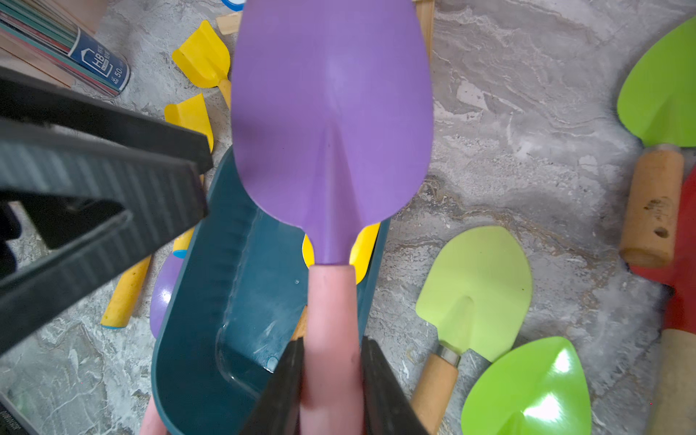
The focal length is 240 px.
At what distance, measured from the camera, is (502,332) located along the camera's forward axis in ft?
0.62

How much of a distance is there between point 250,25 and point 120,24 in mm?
604

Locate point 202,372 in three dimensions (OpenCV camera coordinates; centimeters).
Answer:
(-12.9, 14.5, 23.9)

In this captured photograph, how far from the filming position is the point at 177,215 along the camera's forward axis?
0.207 ft

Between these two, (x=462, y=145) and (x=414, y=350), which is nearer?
(x=414, y=350)

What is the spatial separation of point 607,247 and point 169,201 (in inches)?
11.11

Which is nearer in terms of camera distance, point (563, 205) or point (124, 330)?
point (563, 205)

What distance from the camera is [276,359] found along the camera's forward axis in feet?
0.78

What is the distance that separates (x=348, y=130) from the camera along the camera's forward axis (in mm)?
88

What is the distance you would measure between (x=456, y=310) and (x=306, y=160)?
0.606 ft

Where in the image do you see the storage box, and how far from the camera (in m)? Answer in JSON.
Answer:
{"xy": [189, 377], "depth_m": 0.227}

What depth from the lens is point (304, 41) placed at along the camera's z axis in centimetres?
8.3

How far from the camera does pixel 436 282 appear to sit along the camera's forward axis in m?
0.21

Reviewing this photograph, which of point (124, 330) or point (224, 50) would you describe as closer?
point (124, 330)

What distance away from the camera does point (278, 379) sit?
7.2cm

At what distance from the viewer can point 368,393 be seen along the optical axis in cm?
7.1

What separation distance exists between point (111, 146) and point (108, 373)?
0.38 m

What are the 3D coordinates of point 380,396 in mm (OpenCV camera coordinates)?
(13, 45, 65)

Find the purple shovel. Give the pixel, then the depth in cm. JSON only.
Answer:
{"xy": [331, 114], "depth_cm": 8.7}
